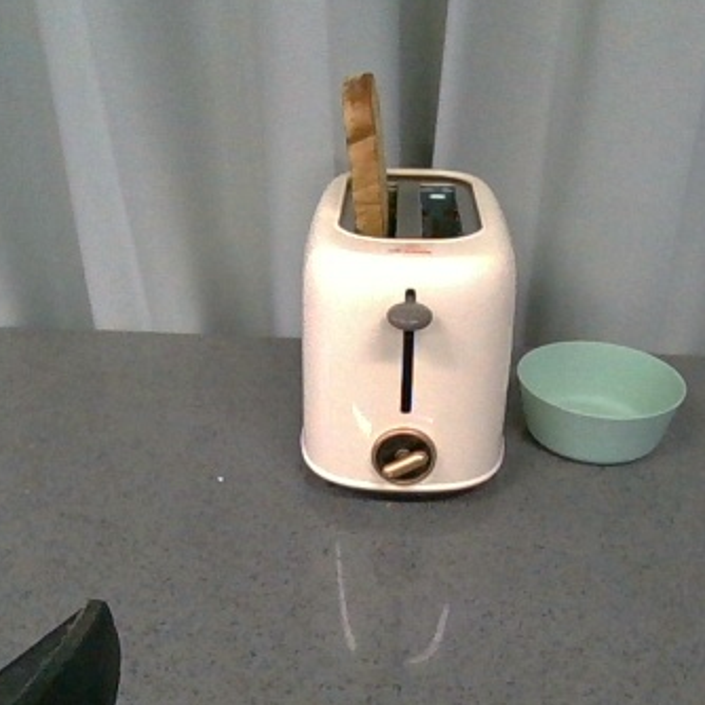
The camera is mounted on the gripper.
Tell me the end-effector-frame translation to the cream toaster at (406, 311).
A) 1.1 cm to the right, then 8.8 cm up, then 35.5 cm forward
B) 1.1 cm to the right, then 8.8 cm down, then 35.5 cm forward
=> B) 1.1 cm to the right, then 8.8 cm down, then 35.5 cm forward
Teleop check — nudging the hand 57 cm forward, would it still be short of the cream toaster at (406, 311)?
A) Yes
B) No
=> B) No
